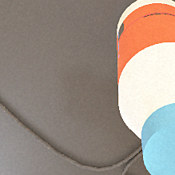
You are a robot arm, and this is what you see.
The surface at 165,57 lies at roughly 0.159 meters from the camera.
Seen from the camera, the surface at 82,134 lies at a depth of 0.291 meters.
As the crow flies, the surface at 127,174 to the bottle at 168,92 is 0.174 meters.
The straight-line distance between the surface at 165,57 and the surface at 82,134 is 0.145 meters.
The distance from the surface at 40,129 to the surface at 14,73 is 0.049 meters.
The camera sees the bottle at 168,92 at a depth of 0.148 meters.
